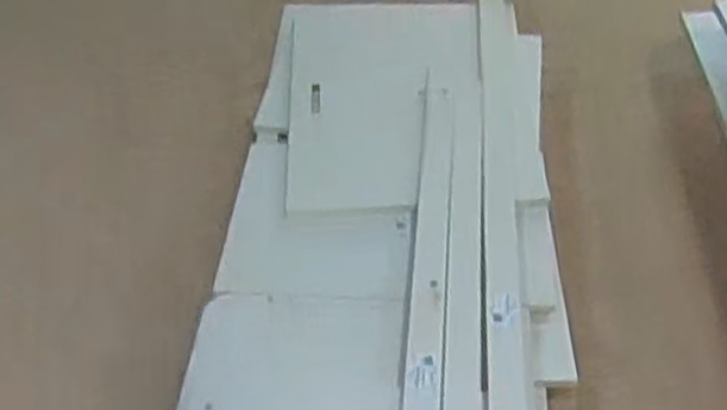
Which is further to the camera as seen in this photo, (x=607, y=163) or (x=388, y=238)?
(x=607, y=163)

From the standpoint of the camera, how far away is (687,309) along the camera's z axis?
1.58m

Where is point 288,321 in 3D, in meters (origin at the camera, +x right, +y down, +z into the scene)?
(-0.114, 0.176, 1.310)

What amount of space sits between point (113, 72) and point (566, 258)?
1293 mm

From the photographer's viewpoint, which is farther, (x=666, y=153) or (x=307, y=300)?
(x=666, y=153)

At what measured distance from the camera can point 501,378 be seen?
1.21m

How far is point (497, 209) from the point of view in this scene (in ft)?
4.70

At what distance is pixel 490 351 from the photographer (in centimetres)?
124.0

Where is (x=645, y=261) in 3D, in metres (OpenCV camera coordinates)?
(0.553, 0.111, 1.695)

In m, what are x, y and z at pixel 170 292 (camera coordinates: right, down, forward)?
(-0.357, 0.162, 1.602)

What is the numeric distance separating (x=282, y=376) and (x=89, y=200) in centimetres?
80.2

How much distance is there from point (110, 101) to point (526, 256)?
1216mm

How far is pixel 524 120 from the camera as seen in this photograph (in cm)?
161.1

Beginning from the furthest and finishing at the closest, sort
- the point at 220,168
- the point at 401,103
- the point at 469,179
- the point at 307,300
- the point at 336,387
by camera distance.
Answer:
the point at 220,168 > the point at 401,103 > the point at 469,179 > the point at 307,300 > the point at 336,387

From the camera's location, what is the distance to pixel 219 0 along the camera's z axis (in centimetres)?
232.8

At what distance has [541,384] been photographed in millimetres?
1268

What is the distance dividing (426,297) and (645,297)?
1.737 ft

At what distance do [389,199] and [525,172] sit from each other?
0.24 meters

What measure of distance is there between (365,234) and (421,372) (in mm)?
301

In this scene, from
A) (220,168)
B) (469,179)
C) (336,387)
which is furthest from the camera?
(220,168)

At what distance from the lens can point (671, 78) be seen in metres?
2.10

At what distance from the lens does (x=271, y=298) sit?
4.424ft

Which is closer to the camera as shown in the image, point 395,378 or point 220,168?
point 395,378
